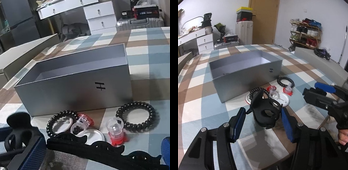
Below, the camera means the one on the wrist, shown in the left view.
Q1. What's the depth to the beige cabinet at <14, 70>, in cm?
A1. I'd say 53.2cm.

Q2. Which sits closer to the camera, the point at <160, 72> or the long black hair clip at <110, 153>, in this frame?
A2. The long black hair clip at <110, 153>, it seems.

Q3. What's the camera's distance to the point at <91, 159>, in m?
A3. Approximately 0.103m.

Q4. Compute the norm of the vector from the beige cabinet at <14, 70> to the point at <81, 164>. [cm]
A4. Looks like 47.4cm.

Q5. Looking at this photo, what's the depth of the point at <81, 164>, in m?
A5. 0.158m or so.

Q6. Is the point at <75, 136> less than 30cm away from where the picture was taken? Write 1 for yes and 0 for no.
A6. 1

